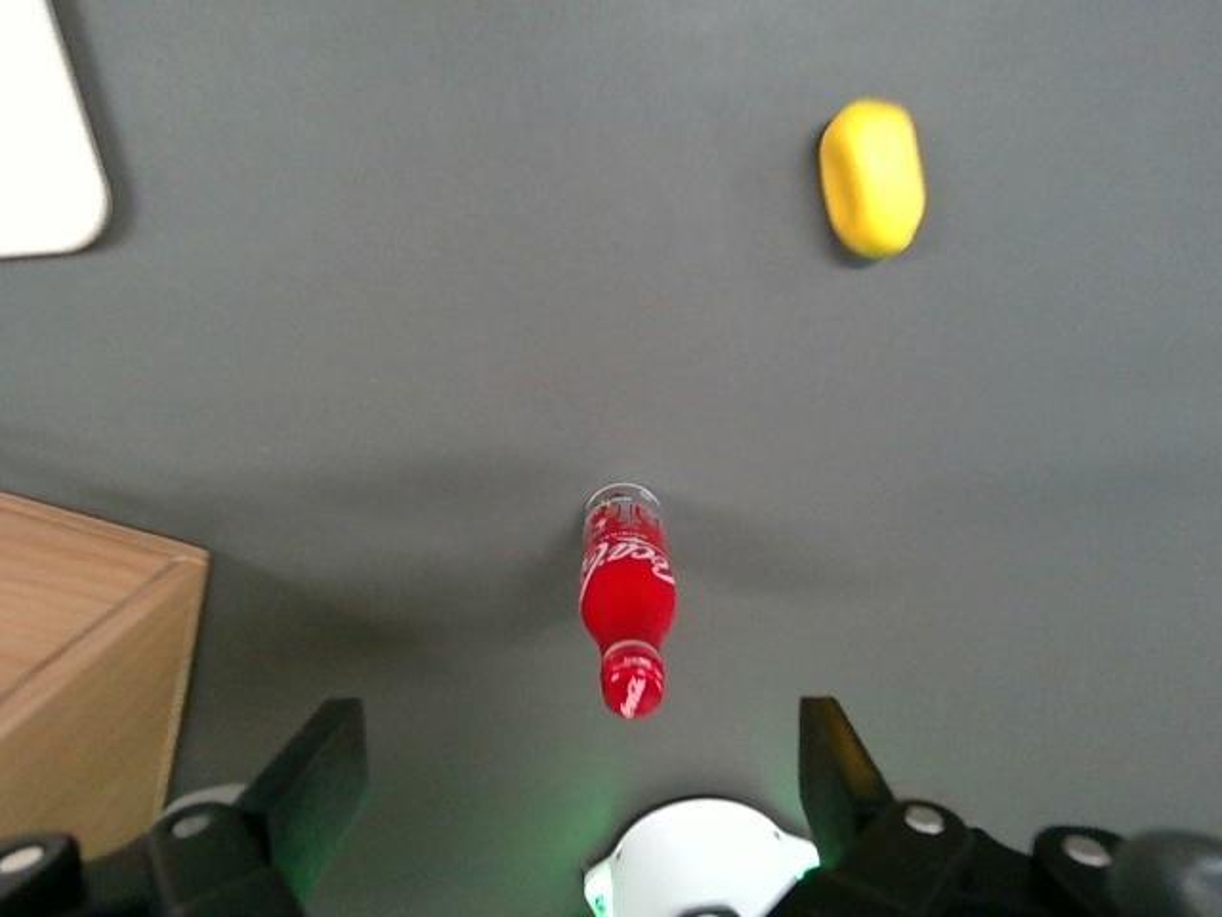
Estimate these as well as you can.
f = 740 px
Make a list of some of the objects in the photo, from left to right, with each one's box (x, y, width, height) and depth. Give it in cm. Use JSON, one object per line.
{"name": "wooden box", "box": [0, 493, 208, 365], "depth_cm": 39.7}
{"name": "white rectangular object", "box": [0, 0, 111, 258], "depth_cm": 40.2}
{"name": "red soda bottle", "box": [579, 483, 97, 235], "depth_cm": 35.1}
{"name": "yellow object", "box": [819, 99, 107, 161], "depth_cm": 39.5}

